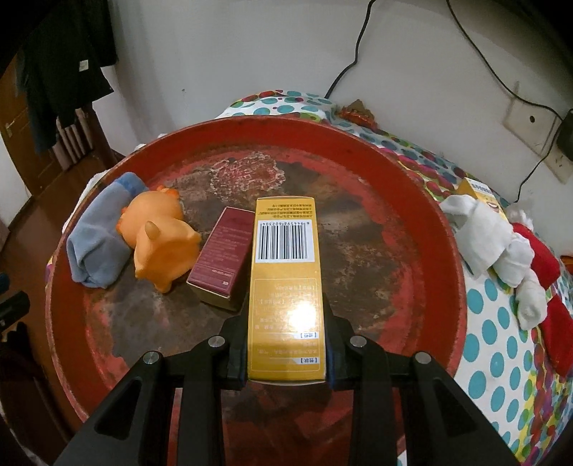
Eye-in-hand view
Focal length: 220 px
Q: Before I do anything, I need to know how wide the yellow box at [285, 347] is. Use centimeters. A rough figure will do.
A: 3 cm.
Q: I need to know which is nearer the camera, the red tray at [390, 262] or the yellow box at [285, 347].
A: The yellow box.
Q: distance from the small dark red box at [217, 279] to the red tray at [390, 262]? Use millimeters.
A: 129 mm.
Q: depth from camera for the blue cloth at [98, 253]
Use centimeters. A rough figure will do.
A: 12 cm.
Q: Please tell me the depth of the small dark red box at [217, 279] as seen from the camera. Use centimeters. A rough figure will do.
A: 12 cm.
